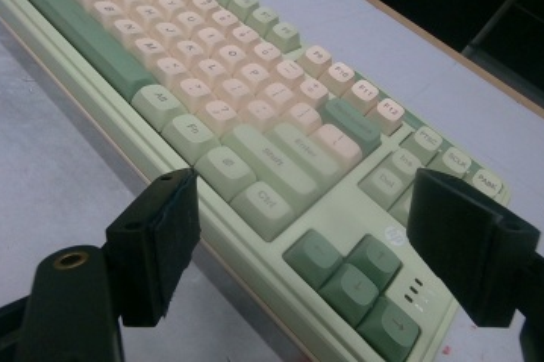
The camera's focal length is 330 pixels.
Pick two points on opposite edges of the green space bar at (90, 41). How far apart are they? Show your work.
Physical size ~ 1.8 cm
Endpoints: (80, 52), (104, 29)
Apparent size = sqrt((104 - 80)**2 + (52 - 29)**2) = 33 px
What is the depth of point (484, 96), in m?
0.34
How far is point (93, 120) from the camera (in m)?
0.16
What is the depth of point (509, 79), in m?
1.41
